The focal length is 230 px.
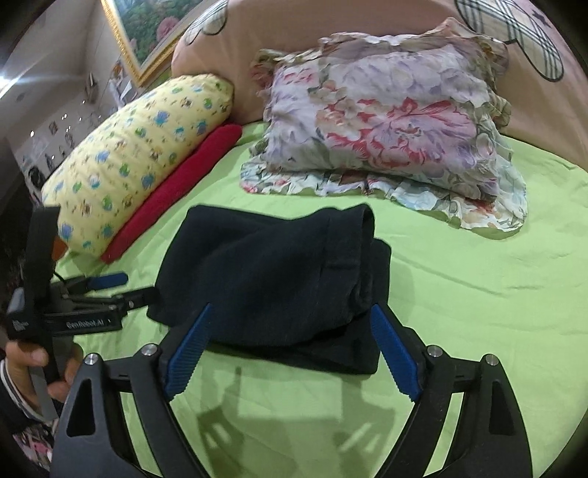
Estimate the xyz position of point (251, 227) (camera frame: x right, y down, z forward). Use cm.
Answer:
(-4.3, -1.7, 23.7)

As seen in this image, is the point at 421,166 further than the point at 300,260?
Yes

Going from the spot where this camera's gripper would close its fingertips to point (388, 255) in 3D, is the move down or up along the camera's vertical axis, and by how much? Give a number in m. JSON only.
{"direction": "up", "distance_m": 0.025}

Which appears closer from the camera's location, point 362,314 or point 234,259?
point 362,314

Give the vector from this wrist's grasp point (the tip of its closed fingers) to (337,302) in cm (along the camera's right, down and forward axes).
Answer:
(3.0, 0.5, 2.1)

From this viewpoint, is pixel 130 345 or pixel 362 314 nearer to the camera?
pixel 362 314

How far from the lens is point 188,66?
0.418 meters

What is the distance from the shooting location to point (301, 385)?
0.175 metres

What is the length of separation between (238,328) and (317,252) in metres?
0.093

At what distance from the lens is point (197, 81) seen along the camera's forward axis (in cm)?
40.7

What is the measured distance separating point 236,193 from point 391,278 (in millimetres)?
297

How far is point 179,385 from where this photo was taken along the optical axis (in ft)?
0.225

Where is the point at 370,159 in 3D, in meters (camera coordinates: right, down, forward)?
(0.098, -0.105, 0.259)

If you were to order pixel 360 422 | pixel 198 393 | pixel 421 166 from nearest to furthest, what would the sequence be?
pixel 360 422 → pixel 198 393 → pixel 421 166

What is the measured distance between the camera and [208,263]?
0.235 meters

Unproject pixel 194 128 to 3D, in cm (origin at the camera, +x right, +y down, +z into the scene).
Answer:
(-21.7, -25.4, 42.5)

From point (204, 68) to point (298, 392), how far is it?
658 mm

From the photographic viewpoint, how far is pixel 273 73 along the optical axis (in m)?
0.365

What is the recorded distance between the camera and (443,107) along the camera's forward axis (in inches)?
7.38

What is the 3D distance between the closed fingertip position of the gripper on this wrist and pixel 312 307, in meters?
0.038

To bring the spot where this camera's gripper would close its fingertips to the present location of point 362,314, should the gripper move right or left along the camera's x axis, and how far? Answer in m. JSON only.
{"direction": "right", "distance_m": 0.053}

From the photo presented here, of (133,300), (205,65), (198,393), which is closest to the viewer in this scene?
(133,300)

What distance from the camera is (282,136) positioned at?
13.30 inches

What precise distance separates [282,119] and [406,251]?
27.8 centimetres

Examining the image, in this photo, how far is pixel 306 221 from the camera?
0.637 ft

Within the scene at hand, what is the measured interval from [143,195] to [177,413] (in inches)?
16.26

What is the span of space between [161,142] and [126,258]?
252 mm
